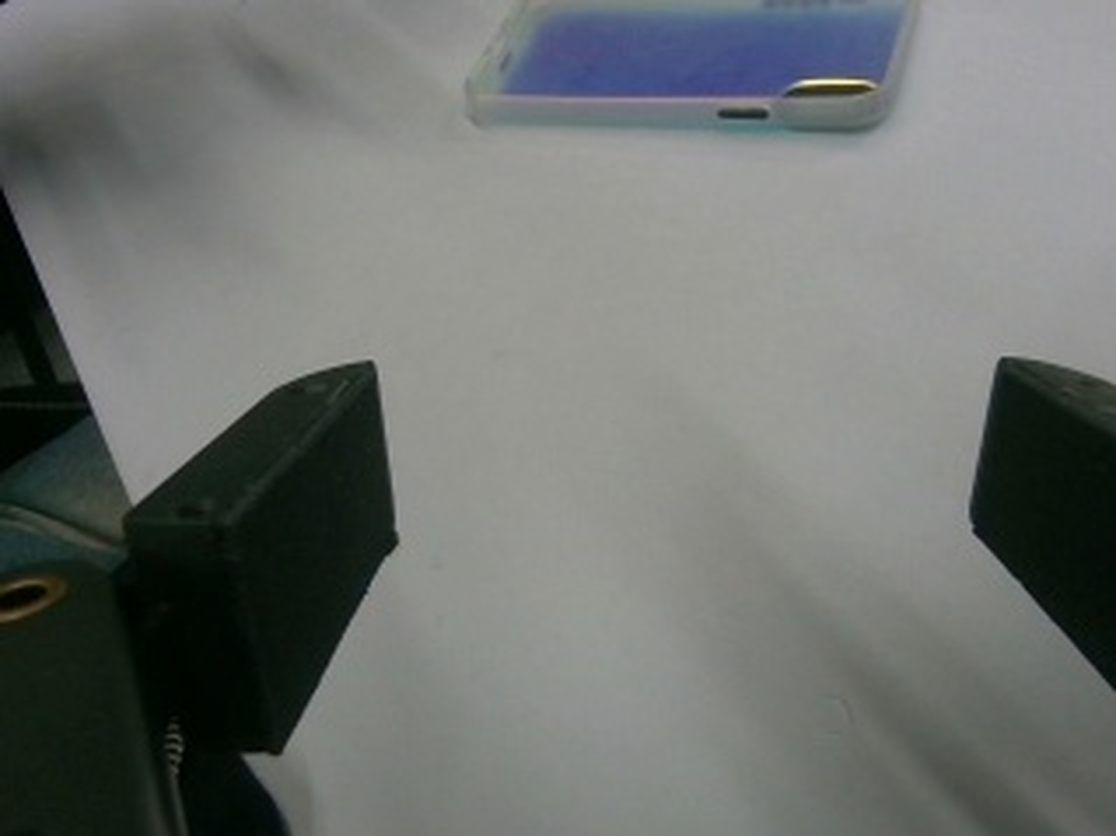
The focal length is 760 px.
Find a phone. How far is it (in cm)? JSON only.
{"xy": [610, 61], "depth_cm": 27.0}
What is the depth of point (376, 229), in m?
0.251
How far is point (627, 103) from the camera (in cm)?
25.3
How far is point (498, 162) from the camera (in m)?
0.255
